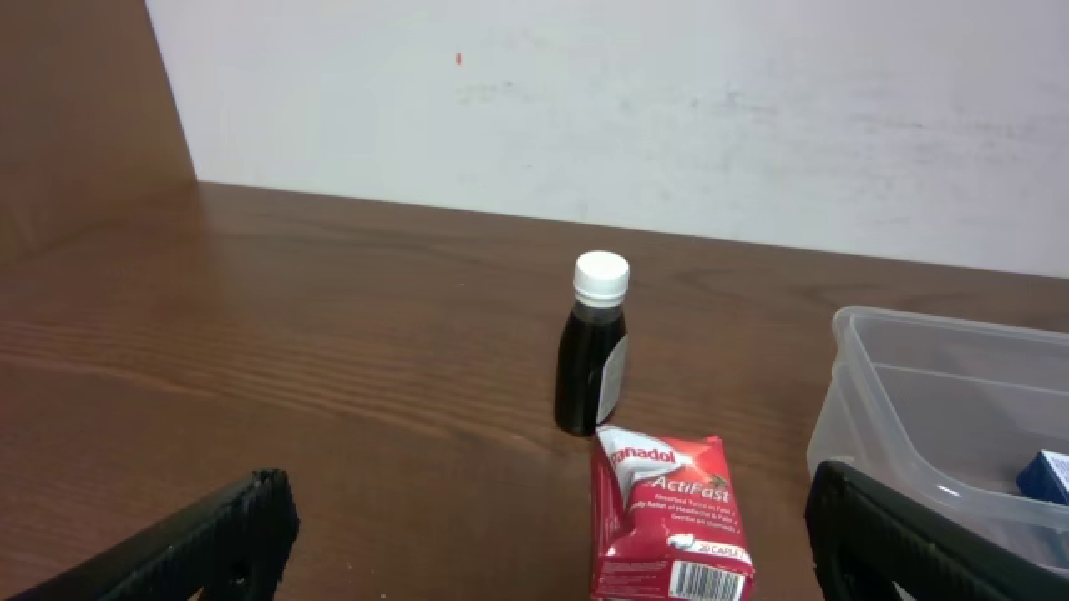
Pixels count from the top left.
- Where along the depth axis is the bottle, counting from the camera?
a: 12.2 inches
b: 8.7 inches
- a: 12.2 inches
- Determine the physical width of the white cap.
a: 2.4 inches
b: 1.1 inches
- b: 1.1 inches
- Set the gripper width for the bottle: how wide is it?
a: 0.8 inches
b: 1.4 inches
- b: 1.4 inches
